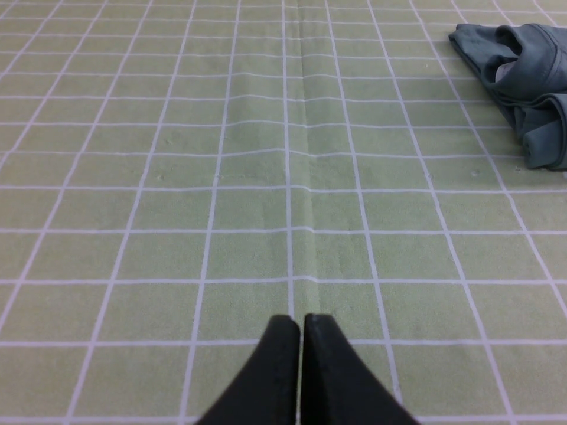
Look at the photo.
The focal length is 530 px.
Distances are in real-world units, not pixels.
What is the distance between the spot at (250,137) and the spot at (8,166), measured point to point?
15.8 cm.
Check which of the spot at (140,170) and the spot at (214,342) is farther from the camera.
The spot at (140,170).
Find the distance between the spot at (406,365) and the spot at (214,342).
8.9 cm.
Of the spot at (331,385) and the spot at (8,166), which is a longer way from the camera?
The spot at (8,166).
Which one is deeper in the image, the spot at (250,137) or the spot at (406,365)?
The spot at (250,137).
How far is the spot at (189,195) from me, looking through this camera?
32.9 cm.
